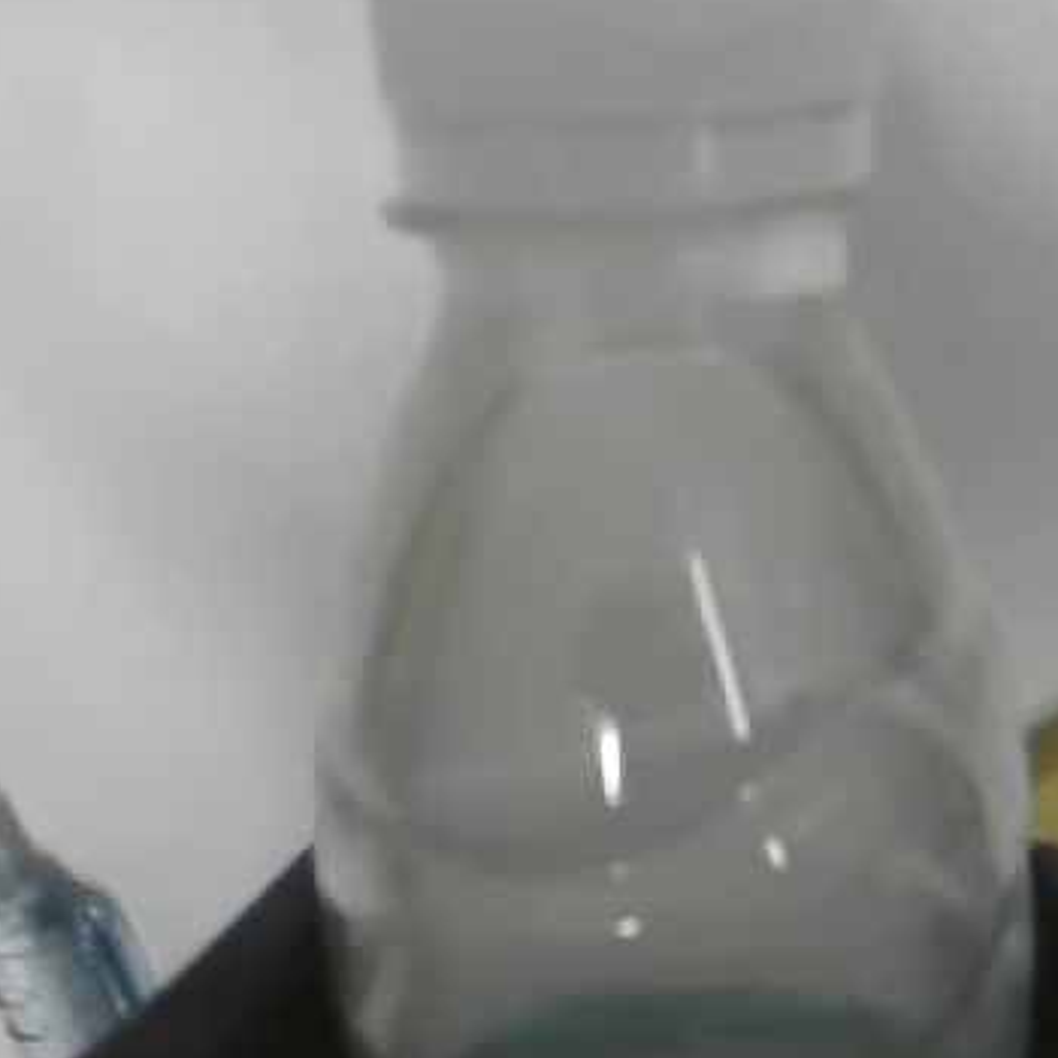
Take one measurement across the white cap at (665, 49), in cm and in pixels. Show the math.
Physical span ≈ 5.5 cm
Opposite edges: (379, 49), (878, 49)
Apparent span = 878 - 379 = 499 px
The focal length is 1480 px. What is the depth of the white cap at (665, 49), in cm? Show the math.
Distance from the camera = focal length × physical span / apparent span = 1480 × 5.5 / 499 = 16.3 cm
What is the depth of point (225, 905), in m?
0.19
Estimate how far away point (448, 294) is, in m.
0.17
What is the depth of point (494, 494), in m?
0.18
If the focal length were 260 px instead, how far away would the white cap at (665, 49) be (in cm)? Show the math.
Distance from the camera = focal length × physical span / apparent span = 260 × 5.5 / 499 = 2.9 cm
